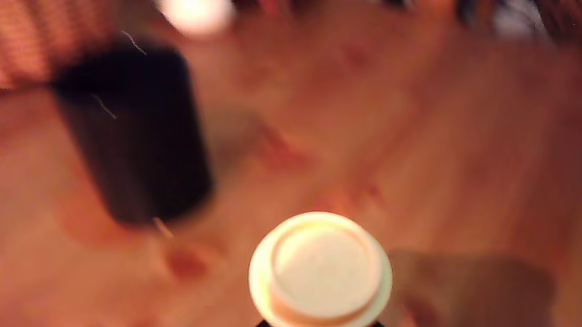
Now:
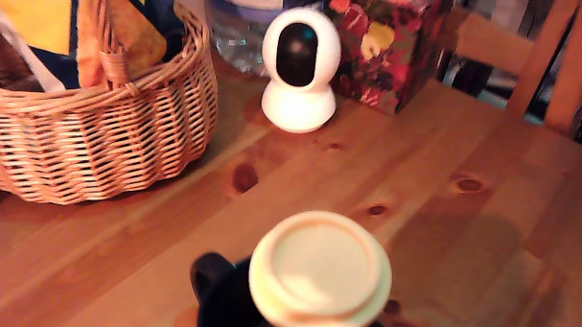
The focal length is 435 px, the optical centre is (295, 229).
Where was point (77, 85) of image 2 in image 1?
out of view
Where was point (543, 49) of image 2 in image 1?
out of view
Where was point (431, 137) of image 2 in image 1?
[327, 33]
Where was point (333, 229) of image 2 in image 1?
moved
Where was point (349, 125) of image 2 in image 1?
[252, 31]
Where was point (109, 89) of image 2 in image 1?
out of view
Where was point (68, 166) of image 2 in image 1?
out of view
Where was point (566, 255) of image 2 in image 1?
[441, 97]
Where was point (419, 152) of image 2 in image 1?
[315, 44]
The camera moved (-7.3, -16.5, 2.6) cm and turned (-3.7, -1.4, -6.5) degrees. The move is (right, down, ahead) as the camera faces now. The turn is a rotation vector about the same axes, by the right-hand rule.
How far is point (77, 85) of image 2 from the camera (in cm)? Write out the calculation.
Match in image 1: out of view, so can't triangulate
Depth by eye ≈ 33.4 cm
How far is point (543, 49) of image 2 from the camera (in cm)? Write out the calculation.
Match in image 1: out of view, so can't triangulate
Depth by eye ≈ 59.4 cm
